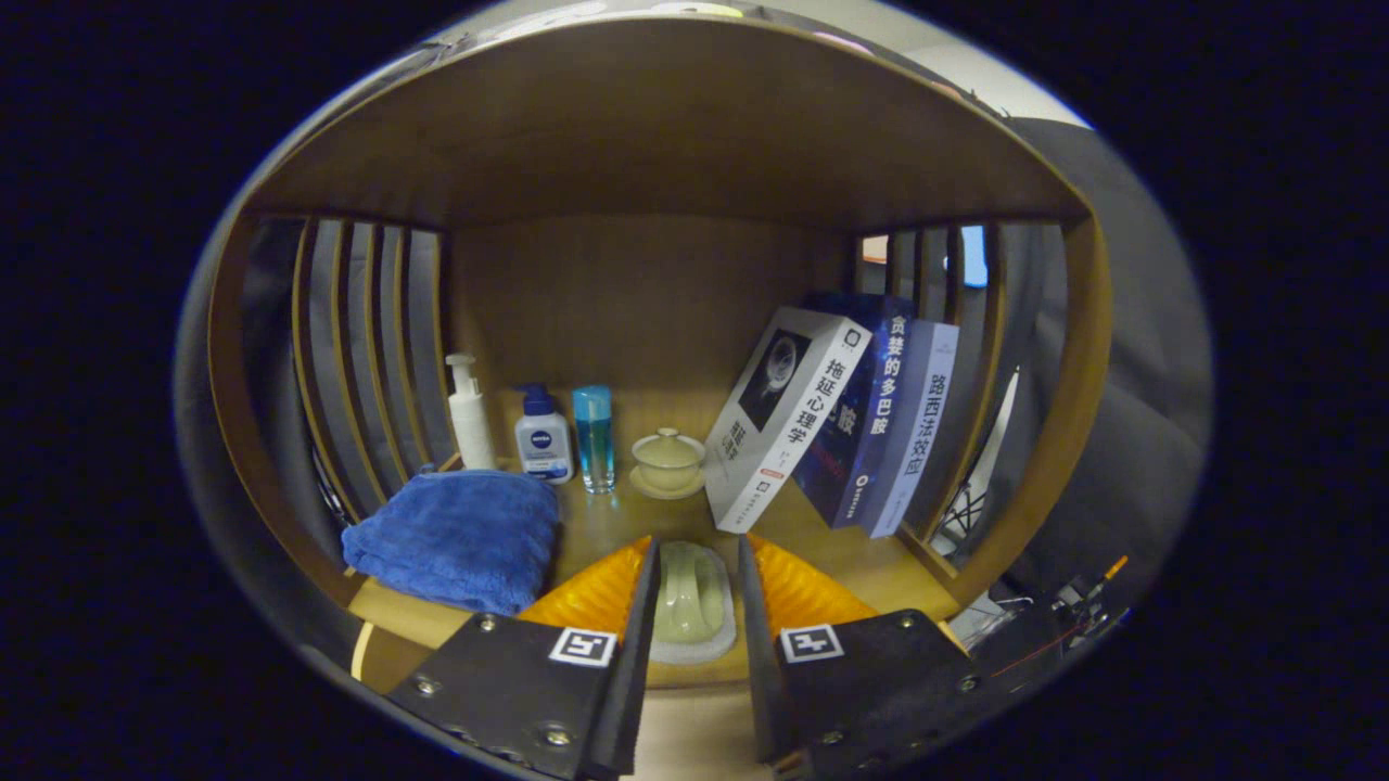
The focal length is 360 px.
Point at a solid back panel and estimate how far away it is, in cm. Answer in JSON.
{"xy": [640, 304], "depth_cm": 40.4}
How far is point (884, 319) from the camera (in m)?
0.262
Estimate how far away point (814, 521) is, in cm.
35.6
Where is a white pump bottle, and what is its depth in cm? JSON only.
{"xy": [469, 414], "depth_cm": 34.5}
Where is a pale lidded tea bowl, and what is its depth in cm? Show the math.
Pixel: (668, 460)
Opposite edges: (634, 463), (701, 463)
Apparent size = 701 - 634 = 67 px
Actual size ≈ 7.1 cm
Depth = focal length × actual size / apparent size = 360 × 7.1 / 67 = 38.1 cm
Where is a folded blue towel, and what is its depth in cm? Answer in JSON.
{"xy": [461, 537], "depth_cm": 20.8}
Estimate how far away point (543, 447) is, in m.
0.375
